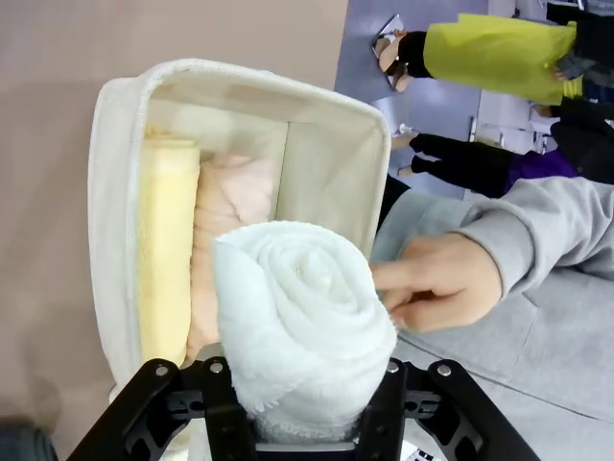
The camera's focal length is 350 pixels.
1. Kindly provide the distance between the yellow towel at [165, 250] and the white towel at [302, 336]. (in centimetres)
19.4 centimetres
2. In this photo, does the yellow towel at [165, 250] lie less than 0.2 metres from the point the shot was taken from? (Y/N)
N
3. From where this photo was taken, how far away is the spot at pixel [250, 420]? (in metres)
0.083 metres
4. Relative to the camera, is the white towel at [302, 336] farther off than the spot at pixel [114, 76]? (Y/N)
N
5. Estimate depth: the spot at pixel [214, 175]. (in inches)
11.3 inches
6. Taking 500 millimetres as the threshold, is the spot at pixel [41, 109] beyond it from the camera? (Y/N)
N
